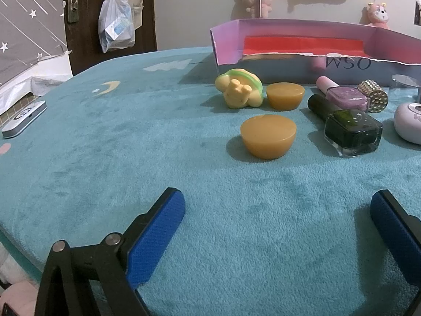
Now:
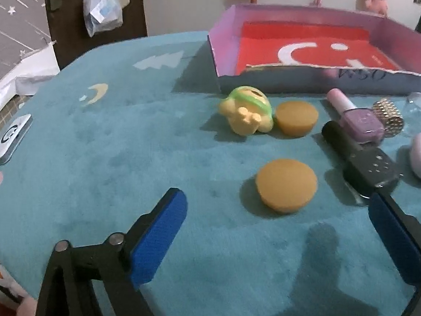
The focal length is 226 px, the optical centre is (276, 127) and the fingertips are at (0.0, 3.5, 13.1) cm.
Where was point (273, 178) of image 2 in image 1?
[256, 126]
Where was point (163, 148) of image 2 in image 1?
[164, 117]
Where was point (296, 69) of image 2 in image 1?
[288, 57]
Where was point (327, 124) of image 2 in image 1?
[312, 96]
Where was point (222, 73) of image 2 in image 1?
[222, 62]
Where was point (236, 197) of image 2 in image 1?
[223, 147]
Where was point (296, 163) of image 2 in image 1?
[279, 117]
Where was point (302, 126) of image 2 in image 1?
[288, 97]
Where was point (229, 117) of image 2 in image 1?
[224, 92]
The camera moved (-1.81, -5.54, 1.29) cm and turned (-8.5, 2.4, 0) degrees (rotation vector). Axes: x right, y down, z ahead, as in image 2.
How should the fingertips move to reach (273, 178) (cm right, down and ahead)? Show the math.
Match in image 1: (256, 126)
Lens distortion: small
Corrected for the turn = (256, 126) rotated by (8.5, -2.4, 0) degrees = (246, 92)
Shift in y = 92 - 178 = -86 px
Pixels from centre = 92 - 127 = -35 px
Depth = (focal length × move down - pixels from centre × move ahead) / shift = (226 × (-5.54) - (-35) × 1.29) / (-86) = (-1252.04 - (-45.15)) / (-86) = -1206.89 / (-86) = 14.0 cm
Right of the camera = (x - centre x) × depth / focal length = (273 - 276) × 14.0 / 226 = -0.2 cm
Down from the camera = (y - centre y) × depth / focal length = (178 - 127) × 14.0 / 226 = 3.2 cm
From the fingertips = (right, down, depth) - fingertips = (-0.2, 3.2, 14.0) - (0.0, 3.5, 13.1) = (-0.2, -0.3, 0.9) cm
If I closed now, would that point be between the fingertips? maybe
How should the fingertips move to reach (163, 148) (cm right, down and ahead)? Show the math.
Match in image 1: (164, 117)
Lens distortion: noticeable, but triangulation still works here
Corrected for the turn = (164, 117) rotated by (8.5, -2.4, 0) degrees = (150, 82)
Shift in y = 82 - 148 = -66 px
Pixels from centre = 82 - 127 = -45 px
Depth = (focal length × move down - pixels from centre × move ahead) / shift = (226 × (-5.54) - (-45) × 1.29) / (-66) = (-1252.04 - (-58.05)) / (-66) = -1193.99 / (-66) = 18.1 cm
Right of the camera ≈ -10.0 cm
Down from the camera ≈ 1.8 cm
From the fingertips = (right, down, depth) - fingertips = (-10.0, 1.8, 18.1) - (0.0, 3.5, 13.1) = (-10.0, -1.7, 5.0) cm
If I closed now, would that point be between the fingertips? no
